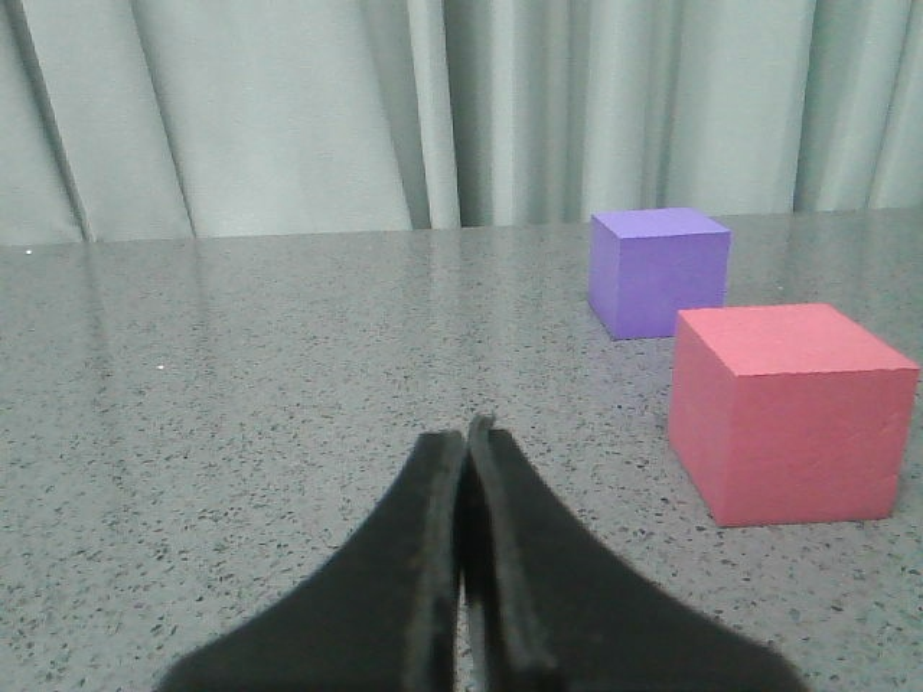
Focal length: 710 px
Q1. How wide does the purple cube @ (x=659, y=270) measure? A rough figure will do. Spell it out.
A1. Three inches

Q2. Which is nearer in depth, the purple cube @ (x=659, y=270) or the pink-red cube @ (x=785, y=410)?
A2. The pink-red cube

